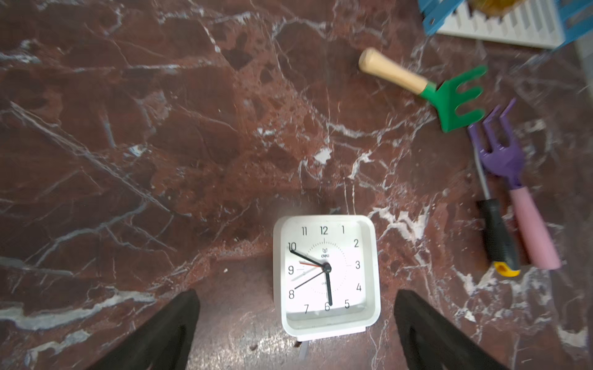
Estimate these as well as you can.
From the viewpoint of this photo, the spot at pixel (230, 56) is 0.213 m away.
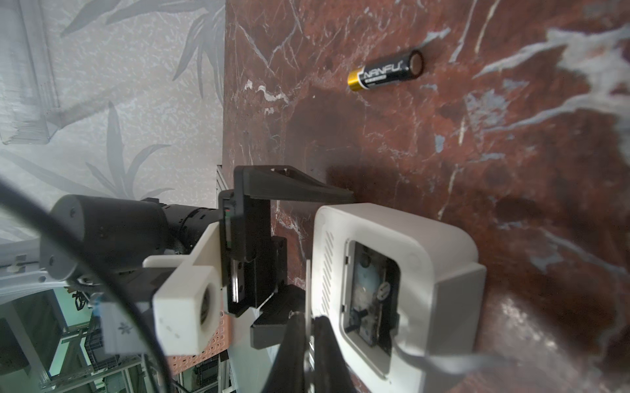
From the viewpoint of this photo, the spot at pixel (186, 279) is 0.113 m away.
